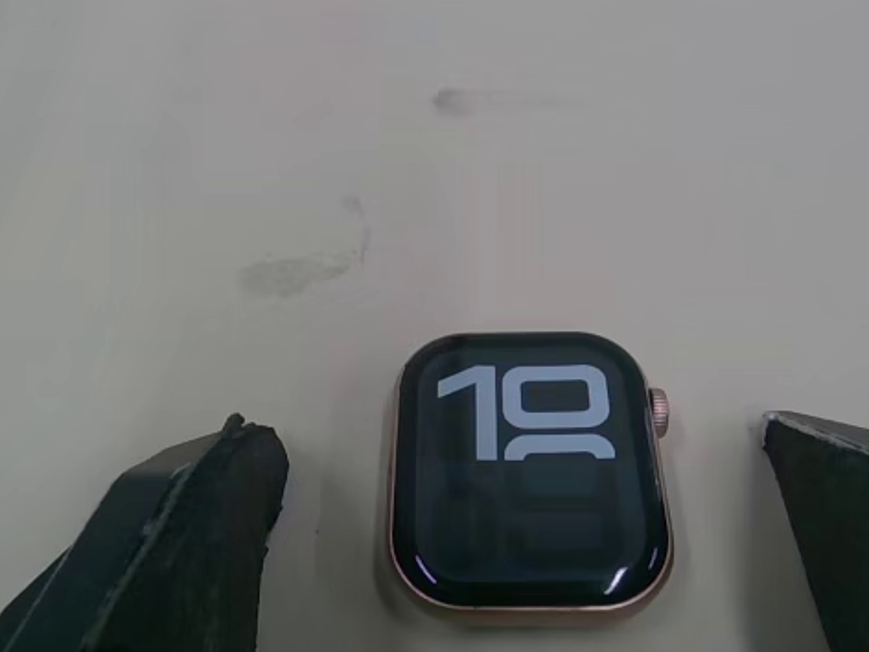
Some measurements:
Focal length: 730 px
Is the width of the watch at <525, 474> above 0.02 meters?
yep
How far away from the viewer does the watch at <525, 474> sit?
0.094 meters or so.
